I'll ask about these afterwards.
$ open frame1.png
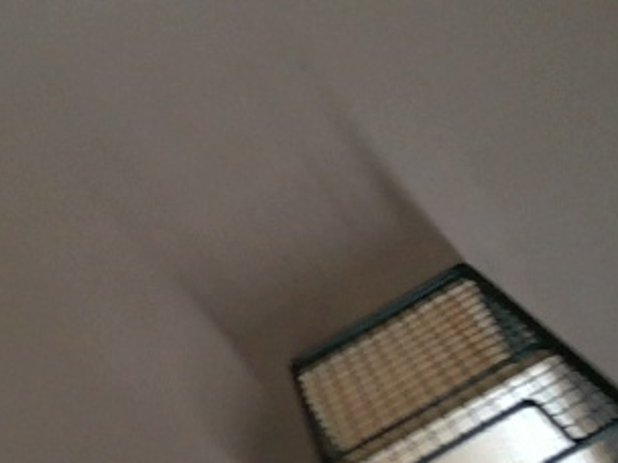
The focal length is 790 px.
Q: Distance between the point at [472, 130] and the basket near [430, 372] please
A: approximately 185 millimetres
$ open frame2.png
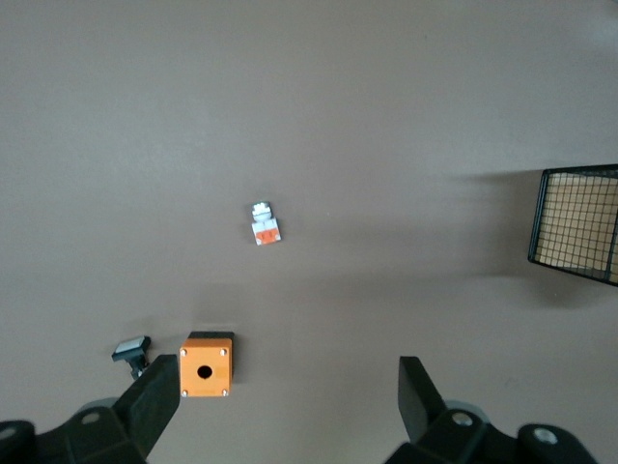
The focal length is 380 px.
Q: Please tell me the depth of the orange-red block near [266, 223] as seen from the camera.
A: approximately 570 millimetres
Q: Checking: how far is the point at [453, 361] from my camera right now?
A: approximately 651 millimetres
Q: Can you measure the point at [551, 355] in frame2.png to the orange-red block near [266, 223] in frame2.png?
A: approximately 561 millimetres
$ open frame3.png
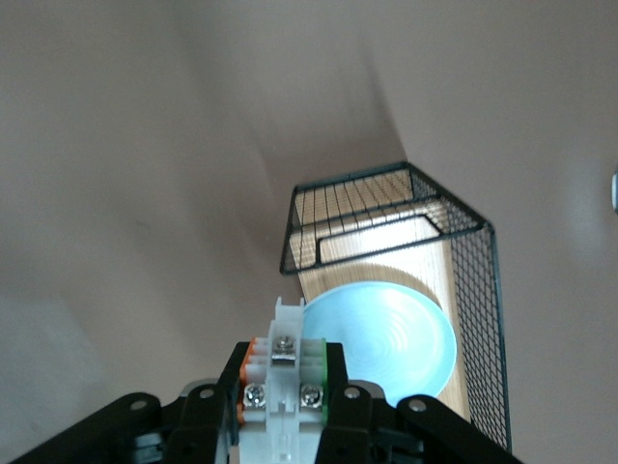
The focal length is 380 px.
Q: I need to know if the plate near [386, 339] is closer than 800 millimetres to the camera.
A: yes
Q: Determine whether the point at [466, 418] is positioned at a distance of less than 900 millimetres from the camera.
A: yes
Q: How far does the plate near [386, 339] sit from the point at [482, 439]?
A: approximately 317 millimetres
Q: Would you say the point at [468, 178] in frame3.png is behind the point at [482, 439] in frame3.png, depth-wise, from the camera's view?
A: yes
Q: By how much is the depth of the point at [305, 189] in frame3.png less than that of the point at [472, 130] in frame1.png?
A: 90 millimetres
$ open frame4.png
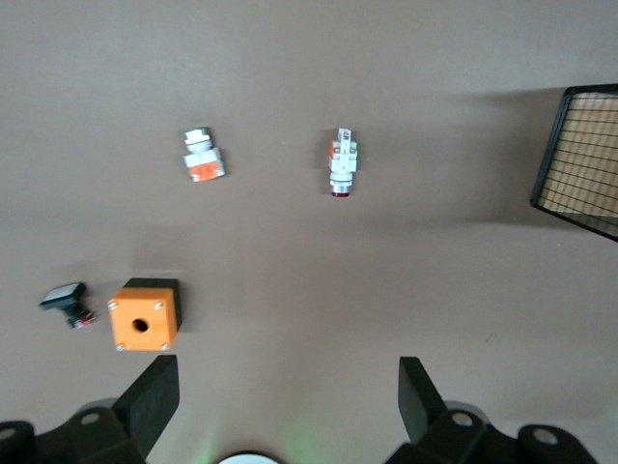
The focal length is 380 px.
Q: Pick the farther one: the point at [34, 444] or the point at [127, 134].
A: the point at [127, 134]
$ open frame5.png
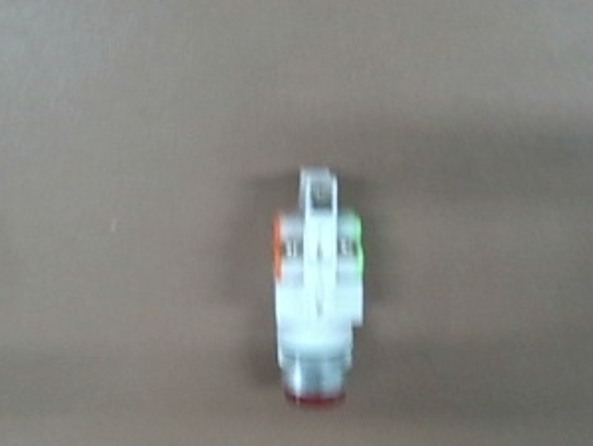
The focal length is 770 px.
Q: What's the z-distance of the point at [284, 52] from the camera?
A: approximately 285 millimetres
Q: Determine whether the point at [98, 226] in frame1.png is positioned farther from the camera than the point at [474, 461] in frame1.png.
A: yes
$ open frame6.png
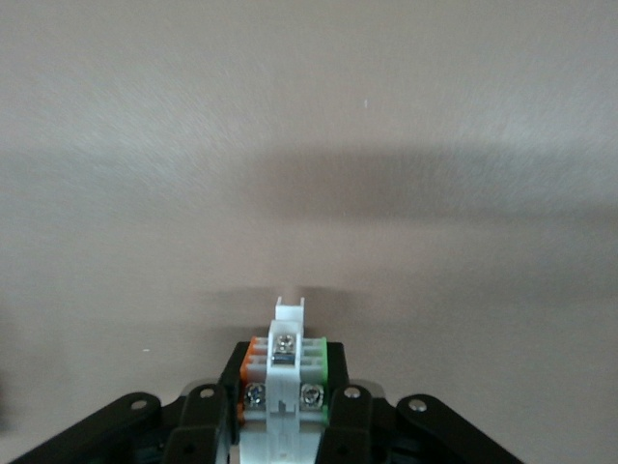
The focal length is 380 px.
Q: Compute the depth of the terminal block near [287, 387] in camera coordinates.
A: approximately 122 millimetres
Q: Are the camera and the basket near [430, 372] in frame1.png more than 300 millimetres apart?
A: yes
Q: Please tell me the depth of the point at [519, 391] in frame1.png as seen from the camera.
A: approximately 452 millimetres
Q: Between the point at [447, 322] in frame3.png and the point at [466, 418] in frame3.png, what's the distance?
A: approximately 158 millimetres
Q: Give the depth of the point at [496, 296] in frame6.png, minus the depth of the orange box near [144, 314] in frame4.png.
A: -316 millimetres
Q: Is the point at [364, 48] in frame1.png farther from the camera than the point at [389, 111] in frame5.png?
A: yes
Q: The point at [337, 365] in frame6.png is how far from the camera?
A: approximately 139 millimetres
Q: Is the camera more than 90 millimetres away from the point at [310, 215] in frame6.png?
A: yes
